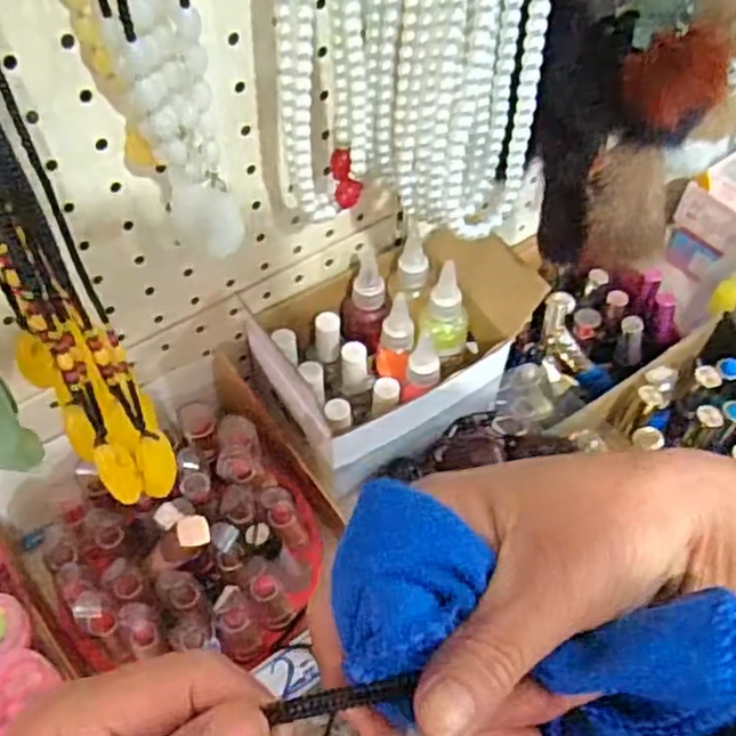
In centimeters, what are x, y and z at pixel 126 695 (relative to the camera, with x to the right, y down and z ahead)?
(-6.5, 8.8, 20.3)

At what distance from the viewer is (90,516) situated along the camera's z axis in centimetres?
44.6

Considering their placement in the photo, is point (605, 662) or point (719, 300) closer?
point (605, 662)

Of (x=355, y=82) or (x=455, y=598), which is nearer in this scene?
(x=455, y=598)

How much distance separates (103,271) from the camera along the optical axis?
418 mm

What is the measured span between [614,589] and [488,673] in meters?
0.043

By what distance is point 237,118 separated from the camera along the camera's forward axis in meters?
0.412

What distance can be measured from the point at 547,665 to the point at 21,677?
0.316 metres

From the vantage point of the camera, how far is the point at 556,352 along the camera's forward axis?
2.164 ft

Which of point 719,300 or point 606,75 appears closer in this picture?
point 606,75

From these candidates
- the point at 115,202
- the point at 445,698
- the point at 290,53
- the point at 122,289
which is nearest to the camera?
the point at 445,698

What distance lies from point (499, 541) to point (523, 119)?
21.7cm

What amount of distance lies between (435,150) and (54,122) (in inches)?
6.64

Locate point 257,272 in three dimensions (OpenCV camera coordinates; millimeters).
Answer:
(-69, -59, 494)

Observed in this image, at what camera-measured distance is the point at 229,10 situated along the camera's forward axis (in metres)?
0.370

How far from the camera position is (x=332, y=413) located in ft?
1.591

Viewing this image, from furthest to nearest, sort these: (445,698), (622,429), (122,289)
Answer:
(622,429), (122,289), (445,698)

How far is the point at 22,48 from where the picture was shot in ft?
1.054

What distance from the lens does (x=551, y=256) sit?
1.605ft

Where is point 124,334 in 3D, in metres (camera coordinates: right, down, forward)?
(-0.142, -0.019, 0.459)

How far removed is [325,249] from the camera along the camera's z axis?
1.711ft

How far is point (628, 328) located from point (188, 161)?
43.1 cm

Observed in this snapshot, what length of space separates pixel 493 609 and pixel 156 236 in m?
0.298
